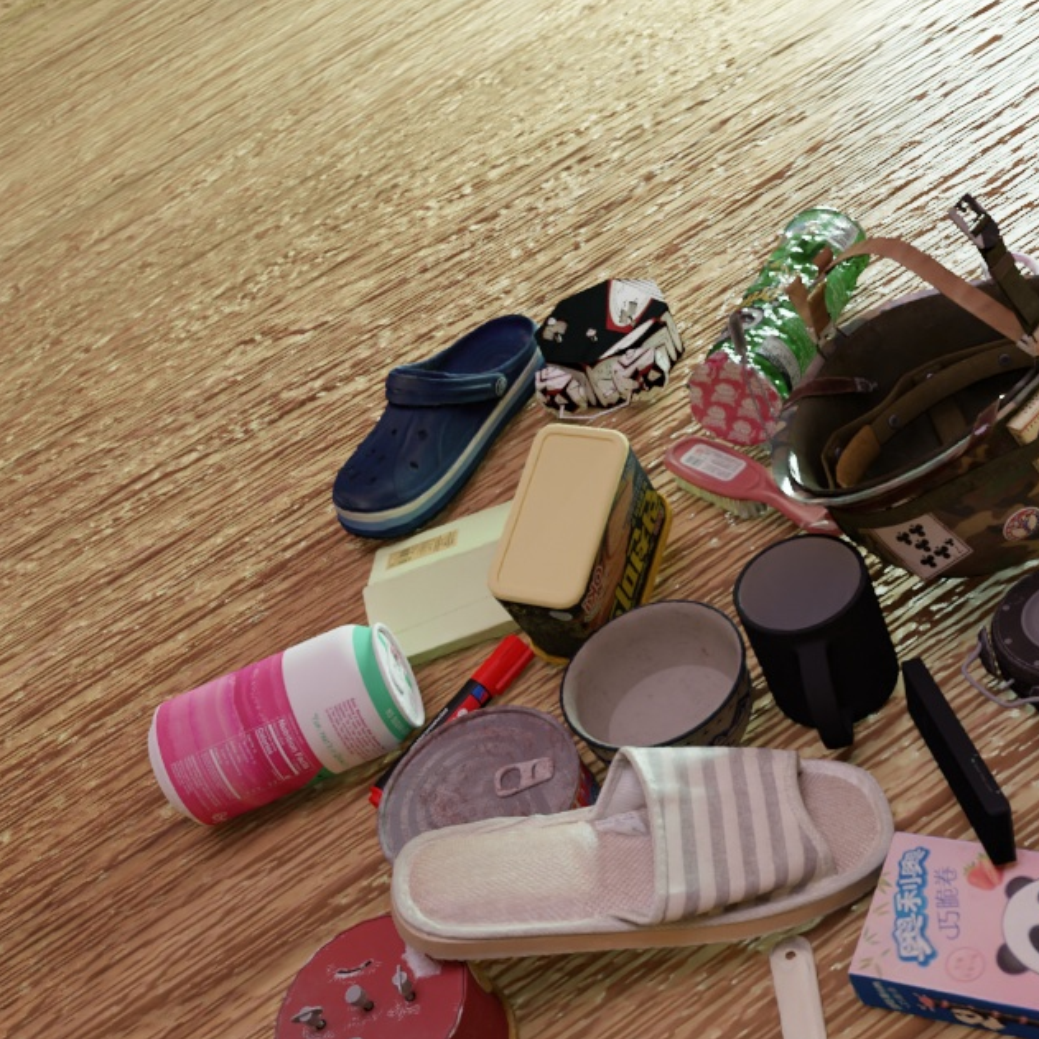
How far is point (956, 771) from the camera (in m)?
0.794
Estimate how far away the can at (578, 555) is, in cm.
97.4
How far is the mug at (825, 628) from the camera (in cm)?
87.0
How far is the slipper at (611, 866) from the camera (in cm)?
80.3
